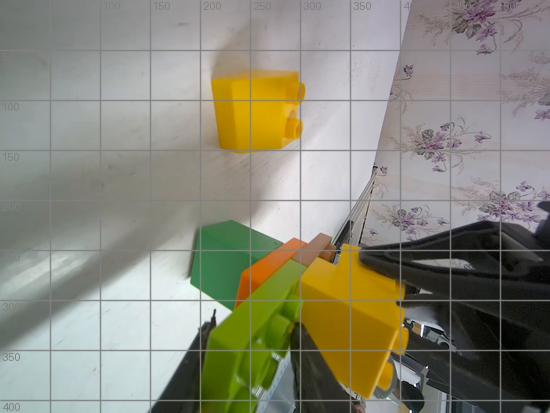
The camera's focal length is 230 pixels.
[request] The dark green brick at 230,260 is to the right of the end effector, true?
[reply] no
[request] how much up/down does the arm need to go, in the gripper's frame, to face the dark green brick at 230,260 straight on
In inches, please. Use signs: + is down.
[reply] -0.3
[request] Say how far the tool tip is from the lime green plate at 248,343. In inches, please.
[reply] 1.3
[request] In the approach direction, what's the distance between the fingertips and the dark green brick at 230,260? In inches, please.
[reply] 1.4
